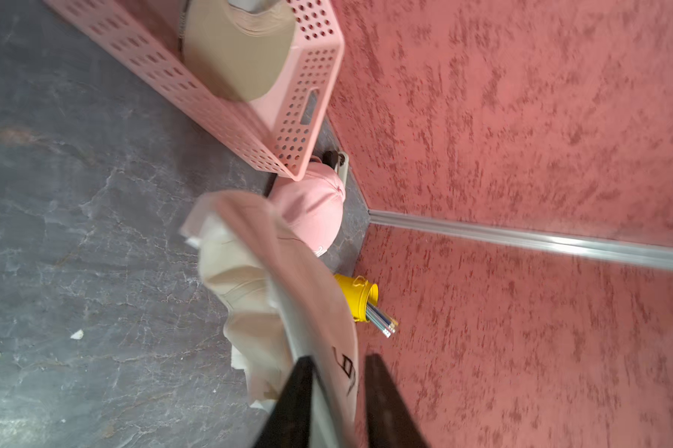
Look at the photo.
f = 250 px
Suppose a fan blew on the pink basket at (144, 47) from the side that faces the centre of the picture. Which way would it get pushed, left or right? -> left
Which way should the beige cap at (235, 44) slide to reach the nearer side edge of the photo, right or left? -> left
